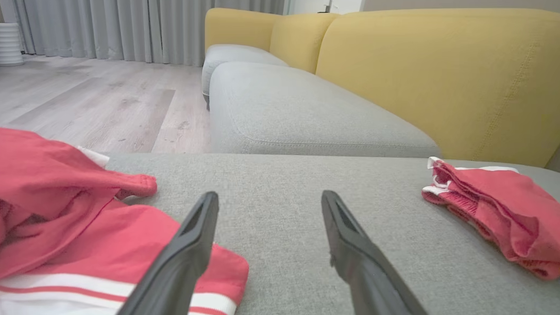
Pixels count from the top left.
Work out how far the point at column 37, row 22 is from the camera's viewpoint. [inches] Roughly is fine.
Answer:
108in
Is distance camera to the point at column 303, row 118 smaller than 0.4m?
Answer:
no
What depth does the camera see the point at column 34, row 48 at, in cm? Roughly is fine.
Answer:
282cm
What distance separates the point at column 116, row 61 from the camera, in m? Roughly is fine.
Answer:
2.98m
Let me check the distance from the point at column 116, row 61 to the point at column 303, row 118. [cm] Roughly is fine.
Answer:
322cm
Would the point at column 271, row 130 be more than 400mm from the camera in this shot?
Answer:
yes
